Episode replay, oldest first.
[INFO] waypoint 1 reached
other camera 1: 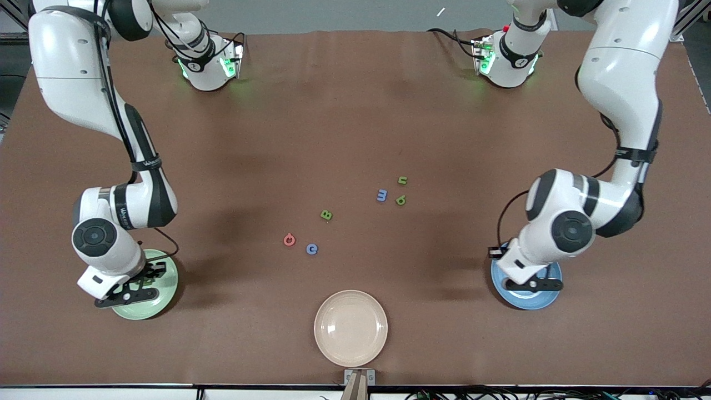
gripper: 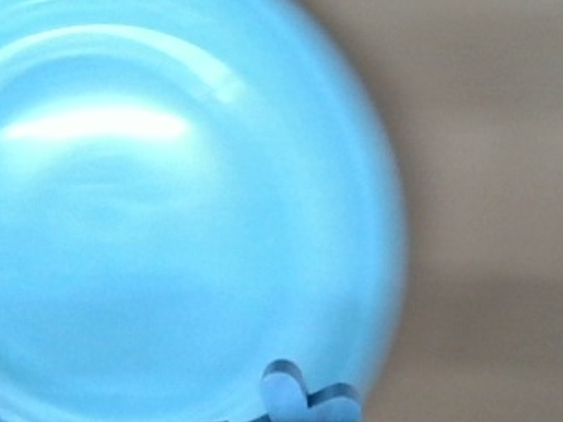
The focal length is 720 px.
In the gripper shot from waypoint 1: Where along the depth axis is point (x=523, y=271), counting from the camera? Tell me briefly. Looks like 239 millimeters.
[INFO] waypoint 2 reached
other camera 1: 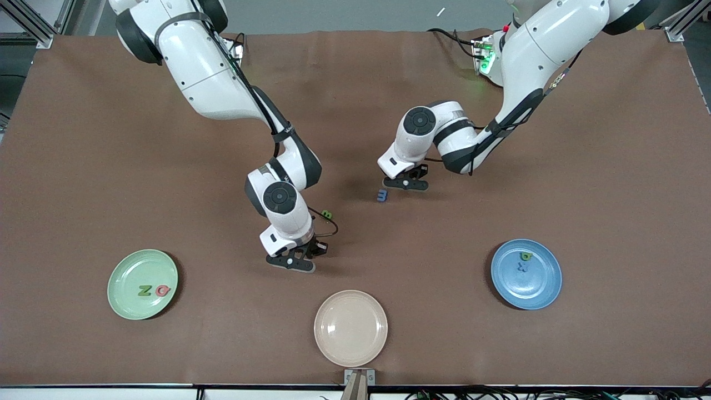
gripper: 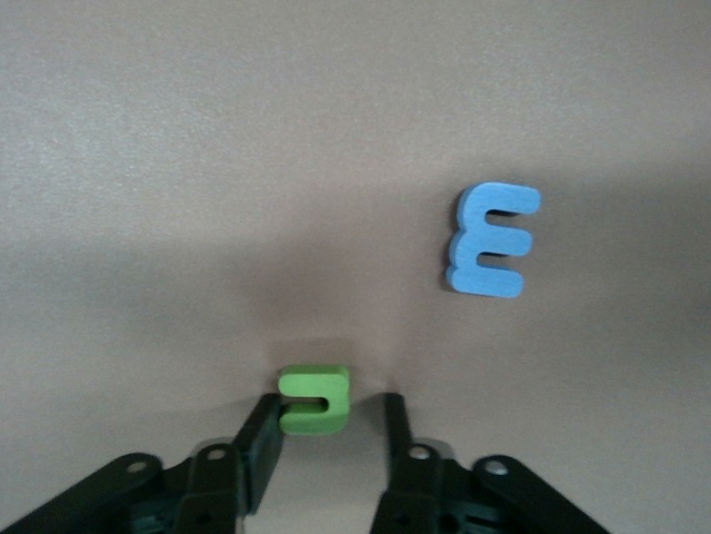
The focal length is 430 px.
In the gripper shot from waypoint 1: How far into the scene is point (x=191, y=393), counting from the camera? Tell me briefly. 259 millimeters, roughly.
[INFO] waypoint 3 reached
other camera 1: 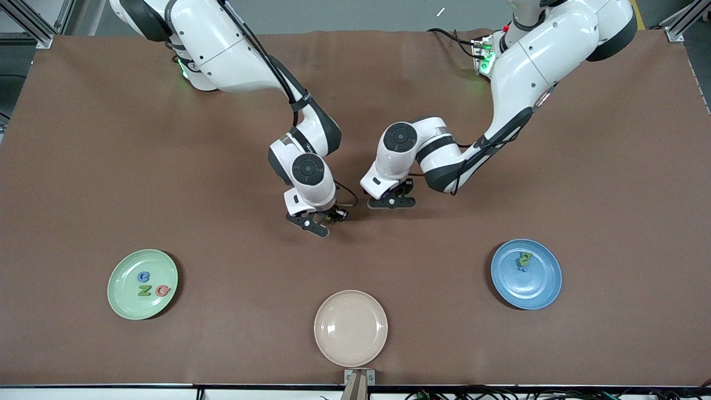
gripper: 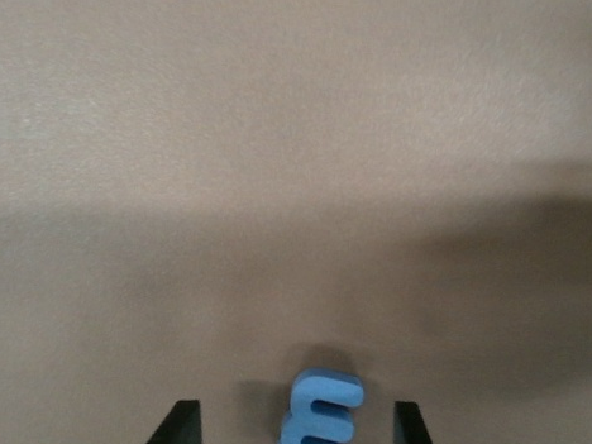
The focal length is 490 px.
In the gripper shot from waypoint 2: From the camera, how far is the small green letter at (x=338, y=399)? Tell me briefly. About 143 millimeters from the camera.
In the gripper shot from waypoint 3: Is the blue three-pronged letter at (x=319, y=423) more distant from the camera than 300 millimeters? no
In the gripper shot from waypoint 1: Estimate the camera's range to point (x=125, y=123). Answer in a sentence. It's about 243 millimeters away.
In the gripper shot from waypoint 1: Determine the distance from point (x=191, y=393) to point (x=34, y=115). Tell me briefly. Somewhere around 111 millimeters.
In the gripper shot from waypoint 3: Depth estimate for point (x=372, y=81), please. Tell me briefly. About 159 millimeters.
